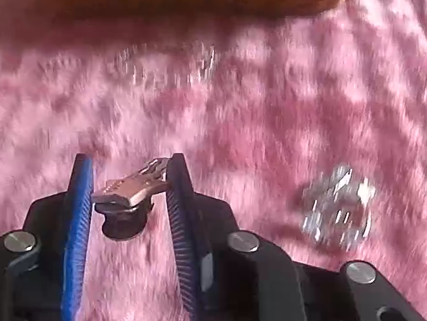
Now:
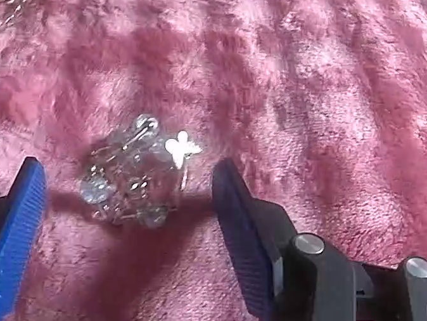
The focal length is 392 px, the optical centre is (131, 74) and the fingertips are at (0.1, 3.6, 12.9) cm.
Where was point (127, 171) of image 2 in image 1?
[329, 208]
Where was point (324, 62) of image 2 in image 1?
out of view
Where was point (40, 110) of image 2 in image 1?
[254, 156]
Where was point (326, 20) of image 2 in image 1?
out of view
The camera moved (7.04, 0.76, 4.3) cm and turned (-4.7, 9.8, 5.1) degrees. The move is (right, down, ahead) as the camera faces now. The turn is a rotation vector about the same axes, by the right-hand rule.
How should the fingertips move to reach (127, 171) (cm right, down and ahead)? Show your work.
Same point in image 1: (329, 208)
Lens distortion: too large to triangulate
Depth by eye ≈ 13.3 cm
Right of the camera = (x − centre x) × depth ÷ focal length = (127 − 131) × 13.3 ÷ 392 = -0.1 cm
Down from the camera = (y − centre y) × depth ÷ focal length = (171 − 74) × 13.3 ÷ 392 = 3.3 cm
Offset = (right, down, depth) − fingertips = (-0.1, 3.3, 13.3) − (0.1, 3.6, 12.9) = (-0.2, -0.3, 0.4) cm
Between the fingers? yes
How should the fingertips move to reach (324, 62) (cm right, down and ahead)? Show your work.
Same point in image 1: out of view, so can't triangulate
Depth by eye ≈ 15.4 cm
Right of the camera ≈ 8.3 cm
Down from the camera ≈ -0.5 cm
Offset = (right, down, depth) − fingertips = (8.3, -0.5, 15.4) − (0.1, 3.6, 12.9) = (8.2, -4.1, 2.5) cm
Between the fingers? no
